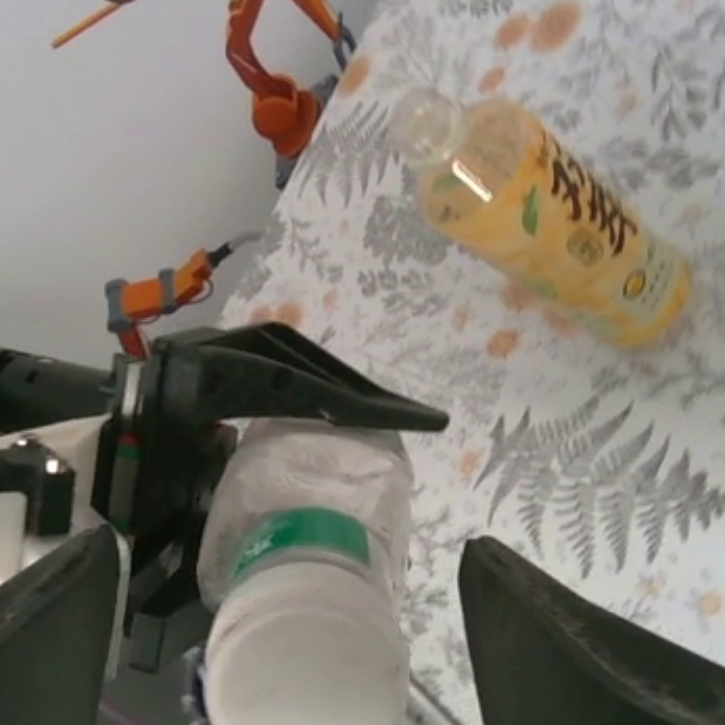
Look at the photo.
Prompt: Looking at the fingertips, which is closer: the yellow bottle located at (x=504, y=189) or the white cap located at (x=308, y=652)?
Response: the white cap

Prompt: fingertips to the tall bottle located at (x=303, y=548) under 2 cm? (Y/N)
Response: N

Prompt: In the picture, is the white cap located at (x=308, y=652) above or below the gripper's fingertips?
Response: below

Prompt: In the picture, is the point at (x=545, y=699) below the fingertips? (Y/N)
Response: Y

